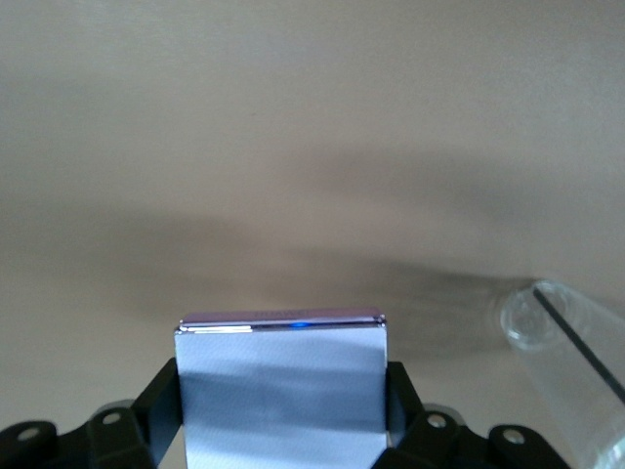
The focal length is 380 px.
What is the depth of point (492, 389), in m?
0.336
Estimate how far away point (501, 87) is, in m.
0.247
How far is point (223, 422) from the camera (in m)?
0.140
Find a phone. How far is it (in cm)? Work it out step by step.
Pixel: (283, 388)
Edge pixels: (181, 388), (384, 388)
Span in the image = 384 − 181 = 203 px
Physical span ≈ 7.4 cm
Distance from the camera = focal length × physical span ÷ span in the image = 380 × 7.4 ÷ 203 = 13.9 cm
